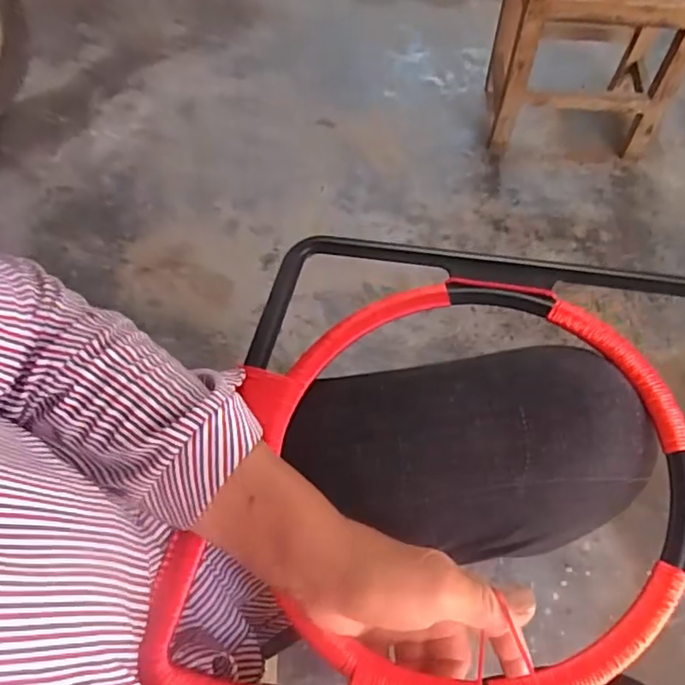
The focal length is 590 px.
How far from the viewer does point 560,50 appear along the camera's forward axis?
1166mm

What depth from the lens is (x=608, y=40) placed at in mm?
1080

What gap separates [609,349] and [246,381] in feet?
0.795

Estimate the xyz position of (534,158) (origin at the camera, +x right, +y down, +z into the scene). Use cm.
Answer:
(34.8, -33.0, 107.1)

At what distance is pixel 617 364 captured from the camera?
0.370m

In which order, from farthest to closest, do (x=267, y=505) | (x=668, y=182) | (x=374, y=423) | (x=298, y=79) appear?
(x=298, y=79) → (x=668, y=182) → (x=374, y=423) → (x=267, y=505)

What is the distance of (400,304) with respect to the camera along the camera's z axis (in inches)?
16.51

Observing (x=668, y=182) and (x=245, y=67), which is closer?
(x=668, y=182)

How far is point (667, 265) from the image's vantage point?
3.178 ft

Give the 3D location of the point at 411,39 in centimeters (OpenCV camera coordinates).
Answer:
(13.9, -58.6, 120.0)

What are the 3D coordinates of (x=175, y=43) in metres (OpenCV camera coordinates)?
(-0.329, -0.594, 1.278)

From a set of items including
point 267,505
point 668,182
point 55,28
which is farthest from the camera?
point 55,28

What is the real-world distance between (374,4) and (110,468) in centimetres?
122.9

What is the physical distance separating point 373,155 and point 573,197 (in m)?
0.365

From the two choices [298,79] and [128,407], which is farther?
[298,79]

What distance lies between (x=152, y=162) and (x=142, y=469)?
894mm

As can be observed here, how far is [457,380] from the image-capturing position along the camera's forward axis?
0.369m

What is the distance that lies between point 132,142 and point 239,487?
94.9cm

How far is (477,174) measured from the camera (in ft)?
3.502

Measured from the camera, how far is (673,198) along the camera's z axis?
1.015 m

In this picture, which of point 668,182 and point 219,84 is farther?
point 219,84

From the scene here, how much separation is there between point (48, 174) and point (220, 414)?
3.140 feet

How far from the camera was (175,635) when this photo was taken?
0.337 meters
